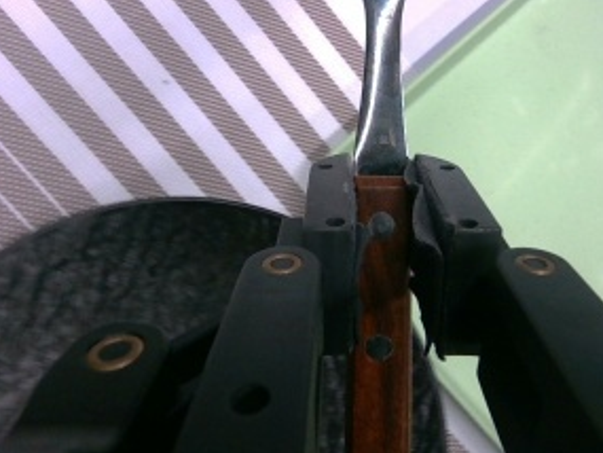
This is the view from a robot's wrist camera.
Prompt: Check: the point at (119, 348) nearer than 120 mm to camera? (Y/N)
Response: Y

Prompt: Check: the point at (335, 68) nearer than 280 mm to camera? (Y/N)
Response: Y

Prompt: Check: the point at (104, 5) nearer than 480 mm to camera? (Y/N)
Response: Y

Prompt: Check: the point at (409, 115) nearer than 100 mm to camera? (Y/N)
Response: N

Prompt: Check: the point at (64, 96) nearer than 88 mm to camera? (Y/N)
Response: N

Prompt: Check: the point at (559, 159) nearer than 100 mm to camera? (Y/N)
Response: N

Prompt: how about the point at (441, 43), is it farther than 110 mm from the camera
(Y/N)
Response: Y

